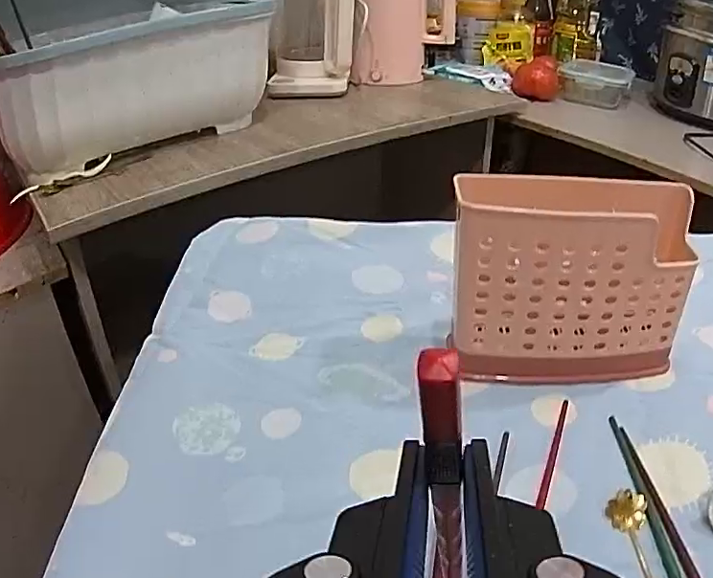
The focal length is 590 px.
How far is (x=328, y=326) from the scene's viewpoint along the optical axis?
1.673ft

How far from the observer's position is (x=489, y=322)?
425 mm

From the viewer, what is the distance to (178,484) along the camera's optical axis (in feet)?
1.223

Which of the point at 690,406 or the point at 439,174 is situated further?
the point at 439,174

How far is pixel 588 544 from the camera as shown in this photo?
315mm

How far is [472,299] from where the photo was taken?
1.372 feet

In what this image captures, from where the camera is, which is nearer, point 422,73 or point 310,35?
point 310,35

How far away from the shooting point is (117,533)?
13.23 inches

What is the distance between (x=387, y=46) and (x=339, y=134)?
1.070ft

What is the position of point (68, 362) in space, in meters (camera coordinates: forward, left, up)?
(0.710, 0.383, -0.092)

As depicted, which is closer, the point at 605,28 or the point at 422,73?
the point at 422,73

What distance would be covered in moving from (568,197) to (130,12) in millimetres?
740

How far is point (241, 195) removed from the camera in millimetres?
816

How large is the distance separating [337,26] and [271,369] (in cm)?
68.4

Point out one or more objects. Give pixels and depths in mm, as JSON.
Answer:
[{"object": "table", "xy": [272, 430], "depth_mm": 415}, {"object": "dish rack", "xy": [124, 66], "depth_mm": 649}, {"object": "red chopstick", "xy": [440, 396], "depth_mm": 112}, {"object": "pink perforated utensil holder", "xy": [574, 291], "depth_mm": 399}, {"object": "gold spoon", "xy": [629, 511], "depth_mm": 324}]

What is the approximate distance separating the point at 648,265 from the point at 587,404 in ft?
0.381

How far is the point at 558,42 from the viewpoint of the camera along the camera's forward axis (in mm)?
1234

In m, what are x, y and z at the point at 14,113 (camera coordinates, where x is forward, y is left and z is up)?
(0.605, 0.419, 0.209)
